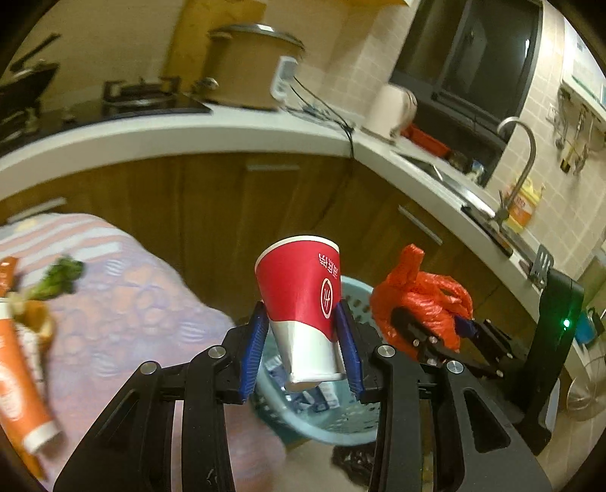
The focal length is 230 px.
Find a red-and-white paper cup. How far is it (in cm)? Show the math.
Pixel: (297, 272)
Endpoints: (269, 320), (336, 303)
Apparent span = sqrt((336 - 269)^2 + (320 - 303)^2) = 69 px
Real span ≈ 3.4 cm
Distance from the camera = focal length * real span / apparent span = 230 * 3.4 / 69 = 11.3 cm
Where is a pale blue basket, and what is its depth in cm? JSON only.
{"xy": [352, 424], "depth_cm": 29.1}
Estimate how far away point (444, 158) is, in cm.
87.7
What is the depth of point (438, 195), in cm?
44.4
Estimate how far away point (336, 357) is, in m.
0.10
